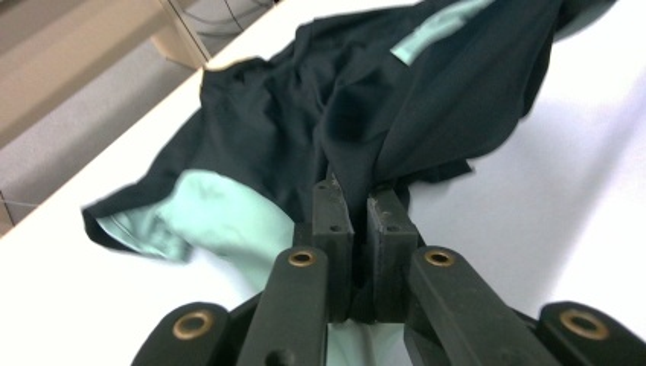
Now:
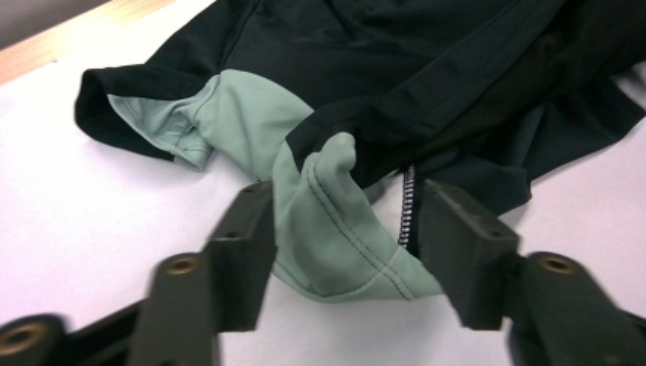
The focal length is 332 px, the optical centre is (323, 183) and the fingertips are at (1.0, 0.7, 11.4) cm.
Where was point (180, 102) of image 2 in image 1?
[156, 207]
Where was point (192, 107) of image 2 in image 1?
[164, 209]
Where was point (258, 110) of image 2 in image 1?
[214, 198]
